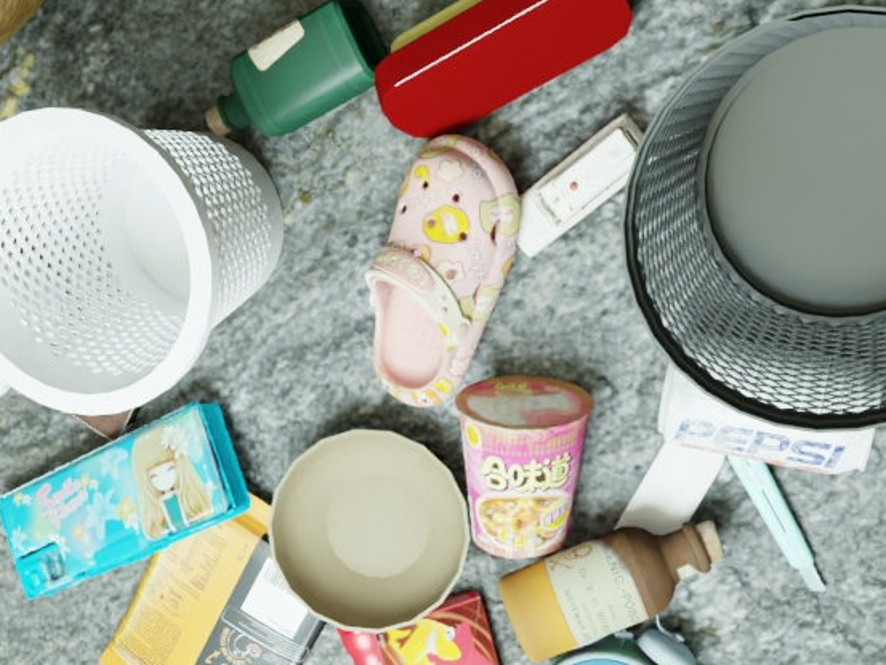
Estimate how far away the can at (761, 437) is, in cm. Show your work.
Opposite edges: (660, 398), (867, 464)
Physical span ≈ 14.5 cm
Apparent span = √((867 - 660)² + (464 - 398)²) = 217 px
Focal length ≈ 1470 px
Distance from the camera = focal length × physical span / apparent span = 1470 × 14.5 / 217 = 98.2 cm
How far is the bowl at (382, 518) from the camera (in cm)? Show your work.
Opposite edges: (372, 429), (372, 632)
Physical span ≈ 15.4 cm
Apparent span = 632 - 429 = 203 px
Distance from the camera = focal length × physical span / apparent span = 1470 × 15.4 / 203 = 111.5 cm
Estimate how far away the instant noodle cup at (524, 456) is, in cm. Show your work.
Opposite edges: (522, 374), (522, 559)
Physical span ≈ 13.3 cm
Apparent span = 559 - 374 = 185 px
Distance from the camera = focal length × physical span / apparent span = 1470 × 13.3 / 185 = 105.7 cm
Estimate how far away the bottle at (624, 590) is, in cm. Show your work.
Opposite edges: (510, 624), (719, 539)
Physical span ≈ 16.1 cm
Apparent span = √((719 - 510)² + (624 - 539)²) = 226 px
Distance from the camera = focal length × physical span / apparent span = 1470 × 16.1 / 226 = 104.7 cm
